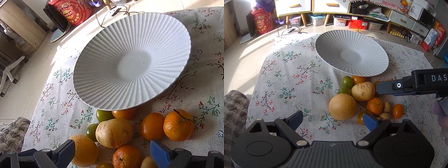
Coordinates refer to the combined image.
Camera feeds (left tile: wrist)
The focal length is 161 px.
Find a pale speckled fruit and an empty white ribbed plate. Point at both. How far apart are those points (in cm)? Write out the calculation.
Pale speckled fruit: pixel (114, 133), depth: about 18.9 cm
Empty white ribbed plate: pixel (132, 62), depth: about 27.7 cm
Offset in the image plane: about 11.5 cm
Depth offset = 27.7 - 18.9 = 8.8 cm
Straight-line distance = sqrt(offset in the image plane^2 + depth offset^2) = sqrt(11.5^2 + 8.8^2) = 14.5 cm
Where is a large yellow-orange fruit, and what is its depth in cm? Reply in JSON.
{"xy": [84, 150], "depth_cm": 20.6}
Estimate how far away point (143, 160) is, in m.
0.18
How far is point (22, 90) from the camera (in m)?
1.33
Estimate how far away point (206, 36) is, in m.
0.22
